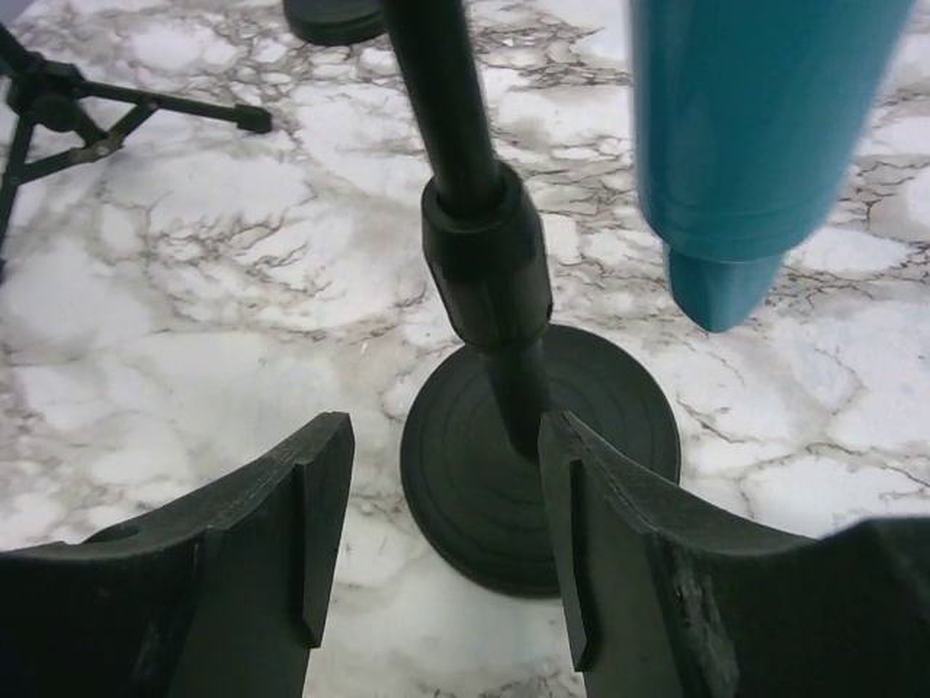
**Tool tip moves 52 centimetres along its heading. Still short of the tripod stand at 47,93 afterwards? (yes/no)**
No.

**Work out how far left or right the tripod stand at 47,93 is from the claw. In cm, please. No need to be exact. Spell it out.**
Twenty-three centimetres left.

